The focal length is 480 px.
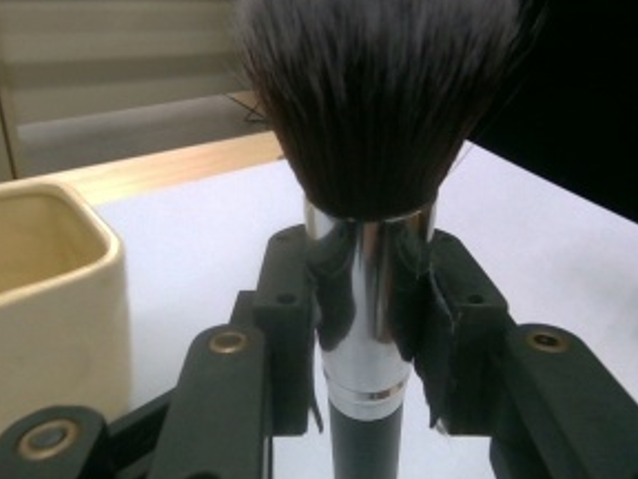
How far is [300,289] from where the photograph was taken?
81mm

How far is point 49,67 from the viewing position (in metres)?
1.34

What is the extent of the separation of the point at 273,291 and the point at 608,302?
1.432 ft

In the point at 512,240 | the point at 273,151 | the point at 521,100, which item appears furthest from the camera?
the point at 521,100

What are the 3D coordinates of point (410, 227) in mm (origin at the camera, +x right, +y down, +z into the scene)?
(15, -2, 78)

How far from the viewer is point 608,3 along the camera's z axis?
91.2 cm

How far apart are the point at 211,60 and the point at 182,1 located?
23.1 centimetres

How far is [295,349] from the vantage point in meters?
0.08

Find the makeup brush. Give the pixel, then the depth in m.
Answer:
(373, 169), 0.070 m

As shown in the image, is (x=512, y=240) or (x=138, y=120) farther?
(x=138, y=120)

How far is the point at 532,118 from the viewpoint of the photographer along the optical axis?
1095 millimetres

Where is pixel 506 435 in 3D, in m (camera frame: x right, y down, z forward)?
(0.028, 0.030, 0.073)

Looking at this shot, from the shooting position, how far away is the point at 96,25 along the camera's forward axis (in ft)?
4.46

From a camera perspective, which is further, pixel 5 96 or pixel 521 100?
pixel 5 96

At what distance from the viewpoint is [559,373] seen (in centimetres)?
6.4

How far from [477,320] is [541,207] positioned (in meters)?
0.54

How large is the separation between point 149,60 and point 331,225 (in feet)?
5.43

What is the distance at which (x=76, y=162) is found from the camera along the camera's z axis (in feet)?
5.14
